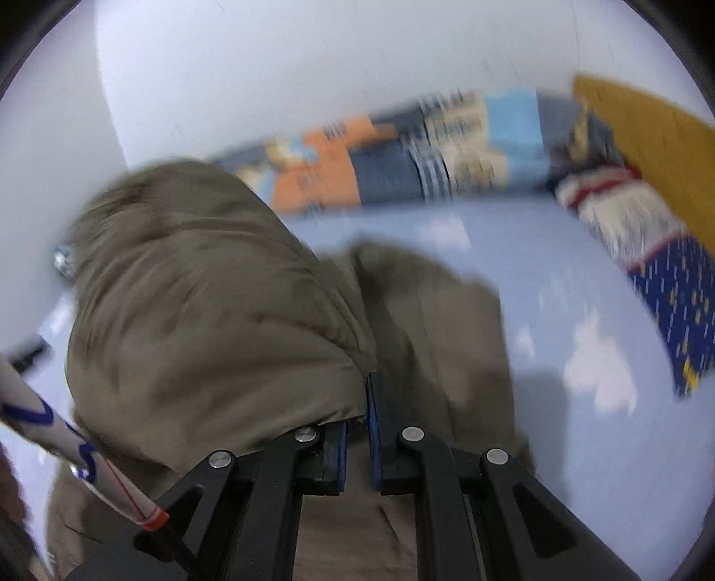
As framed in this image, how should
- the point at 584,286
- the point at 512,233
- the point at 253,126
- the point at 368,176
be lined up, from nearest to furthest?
1. the point at 584,286
2. the point at 512,233
3. the point at 368,176
4. the point at 253,126

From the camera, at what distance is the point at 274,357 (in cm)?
10.1

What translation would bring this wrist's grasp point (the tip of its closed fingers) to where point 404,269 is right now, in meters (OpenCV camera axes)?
(0.048, -0.075, 0.131)

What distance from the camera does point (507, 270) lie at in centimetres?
33.6

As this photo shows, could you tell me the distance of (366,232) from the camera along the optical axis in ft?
1.447

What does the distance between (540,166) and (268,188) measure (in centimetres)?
55.6

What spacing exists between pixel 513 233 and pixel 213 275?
45.3 centimetres

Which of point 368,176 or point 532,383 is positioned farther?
point 368,176

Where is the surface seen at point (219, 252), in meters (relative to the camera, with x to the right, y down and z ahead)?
(-0.063, -0.026, 0.116)

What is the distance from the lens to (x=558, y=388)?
209mm

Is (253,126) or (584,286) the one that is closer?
(584,286)

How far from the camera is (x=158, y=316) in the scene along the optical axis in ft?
0.329

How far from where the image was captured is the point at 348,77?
66.2 cm

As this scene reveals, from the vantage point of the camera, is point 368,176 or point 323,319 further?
point 368,176

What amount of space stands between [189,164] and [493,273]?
36.2cm

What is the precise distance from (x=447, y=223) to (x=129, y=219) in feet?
1.463

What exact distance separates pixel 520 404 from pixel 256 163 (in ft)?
2.005

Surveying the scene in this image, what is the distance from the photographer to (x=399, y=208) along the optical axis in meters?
0.484

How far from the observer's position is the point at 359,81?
674mm

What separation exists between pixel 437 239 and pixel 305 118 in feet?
2.361

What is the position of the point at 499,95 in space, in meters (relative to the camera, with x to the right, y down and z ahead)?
(0.320, -0.465, 0.398)

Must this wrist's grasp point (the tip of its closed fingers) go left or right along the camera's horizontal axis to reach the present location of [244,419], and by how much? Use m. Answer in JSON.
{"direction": "left", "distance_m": 0.041}

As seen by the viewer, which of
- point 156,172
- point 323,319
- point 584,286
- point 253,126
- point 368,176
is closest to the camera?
point 323,319

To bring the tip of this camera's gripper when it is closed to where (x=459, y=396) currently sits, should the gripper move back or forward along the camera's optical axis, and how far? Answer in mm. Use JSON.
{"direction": "forward", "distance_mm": 45}

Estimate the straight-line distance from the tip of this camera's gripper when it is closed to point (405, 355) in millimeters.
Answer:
80

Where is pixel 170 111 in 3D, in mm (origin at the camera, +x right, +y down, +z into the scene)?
(-715, -777, 682)

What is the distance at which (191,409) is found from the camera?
0.091 m
